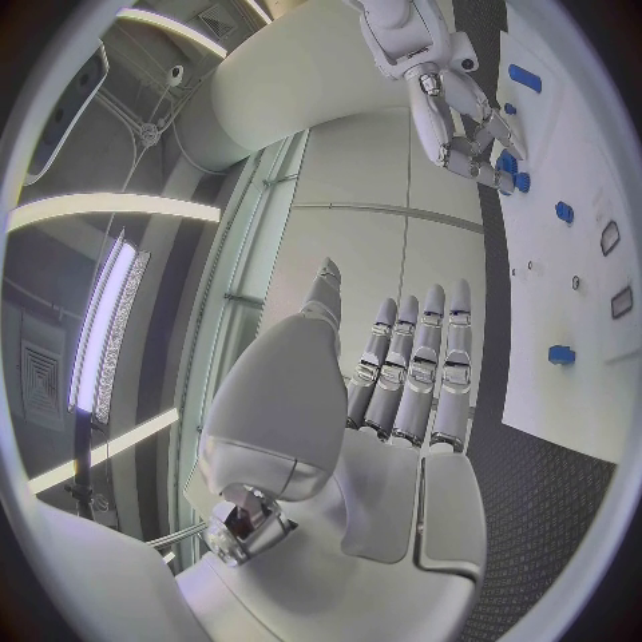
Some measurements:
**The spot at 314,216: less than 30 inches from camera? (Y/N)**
N.

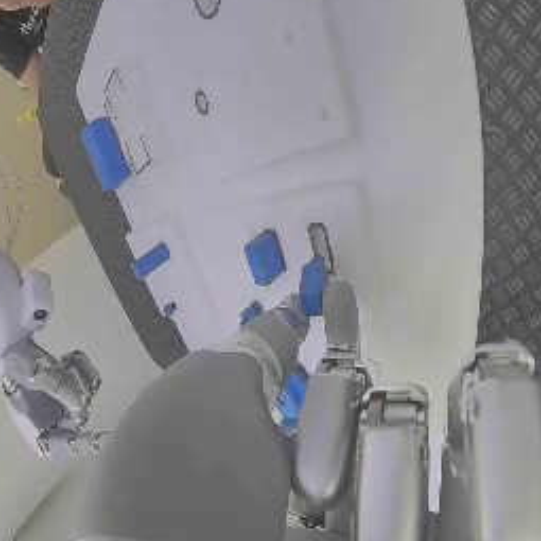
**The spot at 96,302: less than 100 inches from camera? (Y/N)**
Y.

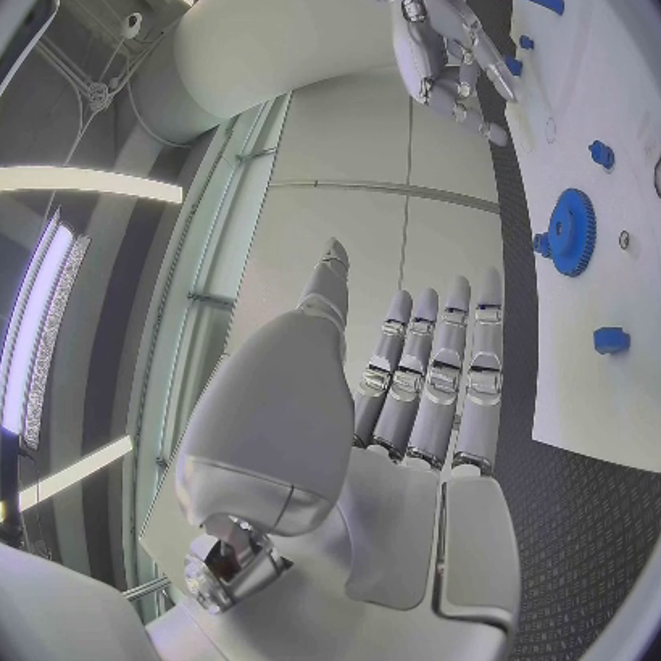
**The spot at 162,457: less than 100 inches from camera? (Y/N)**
Y.

